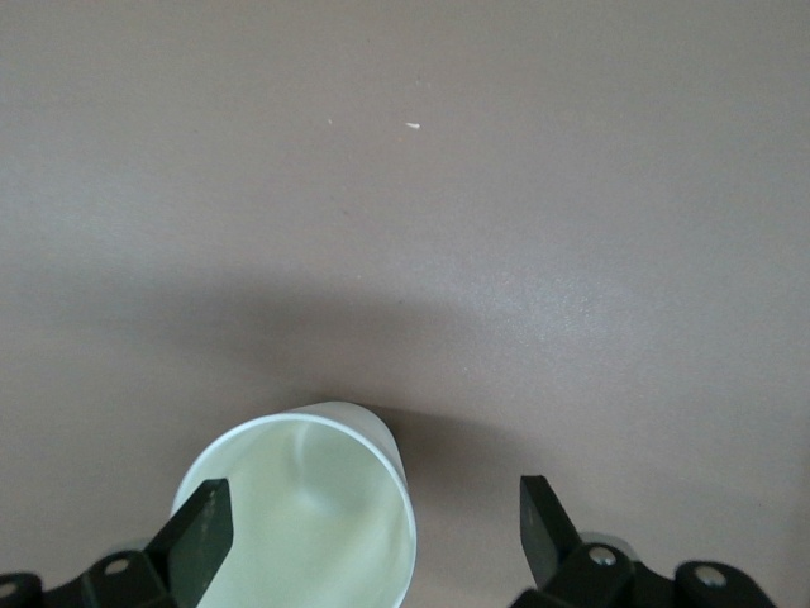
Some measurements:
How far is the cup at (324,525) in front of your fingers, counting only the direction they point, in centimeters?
~4.9 cm

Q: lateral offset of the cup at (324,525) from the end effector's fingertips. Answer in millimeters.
left by 26 mm

